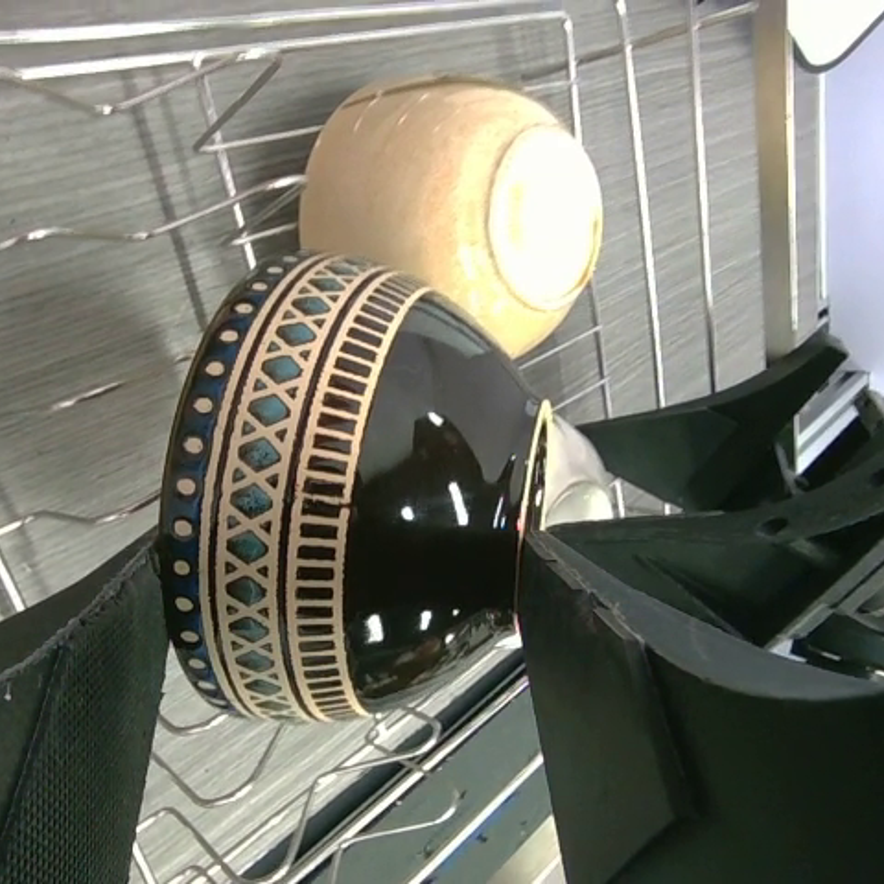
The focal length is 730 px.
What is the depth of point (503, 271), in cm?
23.4
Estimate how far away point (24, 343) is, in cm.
23.2
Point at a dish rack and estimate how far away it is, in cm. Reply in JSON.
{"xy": [23, 207], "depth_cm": 22.5}
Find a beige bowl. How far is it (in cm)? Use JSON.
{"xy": [455, 183], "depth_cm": 22.1}
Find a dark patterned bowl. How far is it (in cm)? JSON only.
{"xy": [354, 474], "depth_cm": 12.0}
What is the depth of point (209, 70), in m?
0.256
